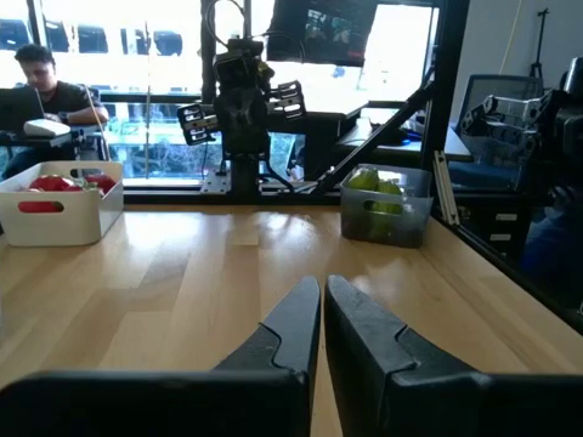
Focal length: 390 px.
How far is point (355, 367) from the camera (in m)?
0.070
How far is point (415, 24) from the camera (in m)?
3.387
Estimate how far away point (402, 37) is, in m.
3.416
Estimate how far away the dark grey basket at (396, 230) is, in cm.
57.2
